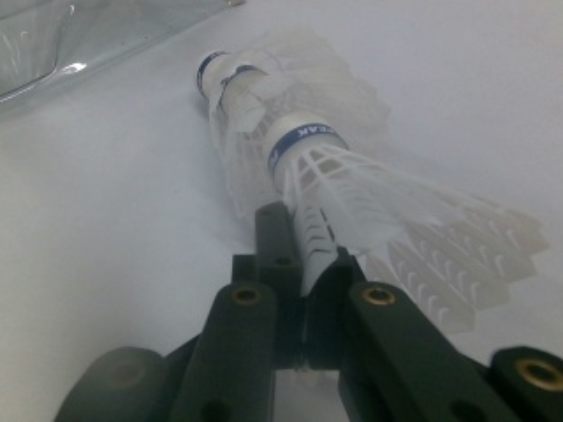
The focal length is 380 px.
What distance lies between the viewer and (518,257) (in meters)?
0.132

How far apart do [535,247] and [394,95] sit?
9.7cm

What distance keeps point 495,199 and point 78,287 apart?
169 millimetres

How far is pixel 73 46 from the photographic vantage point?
0.779 ft

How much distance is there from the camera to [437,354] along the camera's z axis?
0.186 feet

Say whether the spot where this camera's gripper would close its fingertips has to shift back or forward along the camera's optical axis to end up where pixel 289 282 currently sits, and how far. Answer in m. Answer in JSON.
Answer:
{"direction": "back", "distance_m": 0.035}

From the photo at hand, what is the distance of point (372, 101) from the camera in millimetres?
197

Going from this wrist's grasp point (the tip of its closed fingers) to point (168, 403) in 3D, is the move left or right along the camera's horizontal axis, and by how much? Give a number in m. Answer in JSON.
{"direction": "left", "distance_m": 0.017}

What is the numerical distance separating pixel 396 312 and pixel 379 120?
0.140m

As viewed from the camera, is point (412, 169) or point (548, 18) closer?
point (412, 169)

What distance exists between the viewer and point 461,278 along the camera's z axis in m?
0.111

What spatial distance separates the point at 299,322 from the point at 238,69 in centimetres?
11.5

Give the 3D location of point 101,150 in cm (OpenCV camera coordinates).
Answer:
(-8.9, -3.0, 18.3)

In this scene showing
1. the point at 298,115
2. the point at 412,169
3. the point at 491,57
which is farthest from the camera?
the point at 491,57

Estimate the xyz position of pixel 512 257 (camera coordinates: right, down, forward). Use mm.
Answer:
(74, 15, 128)

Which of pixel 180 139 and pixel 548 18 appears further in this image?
pixel 548 18

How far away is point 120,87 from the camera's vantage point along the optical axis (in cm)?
21.2

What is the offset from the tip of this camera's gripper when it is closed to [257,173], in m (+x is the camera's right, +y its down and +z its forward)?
(-0.009, -0.019, 0.012)

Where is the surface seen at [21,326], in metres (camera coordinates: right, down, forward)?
(-0.094, 0.042, 0.131)

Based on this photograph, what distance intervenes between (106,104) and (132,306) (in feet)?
0.403

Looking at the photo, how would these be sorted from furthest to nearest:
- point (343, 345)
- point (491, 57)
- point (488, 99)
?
point (491, 57) > point (488, 99) > point (343, 345)

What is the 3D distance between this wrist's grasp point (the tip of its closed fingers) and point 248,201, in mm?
24

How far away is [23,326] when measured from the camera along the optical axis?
13.1 cm

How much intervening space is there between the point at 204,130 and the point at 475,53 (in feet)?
0.515

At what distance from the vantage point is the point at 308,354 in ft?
0.266

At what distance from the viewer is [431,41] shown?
0.749 feet

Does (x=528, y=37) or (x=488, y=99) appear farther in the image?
(x=528, y=37)
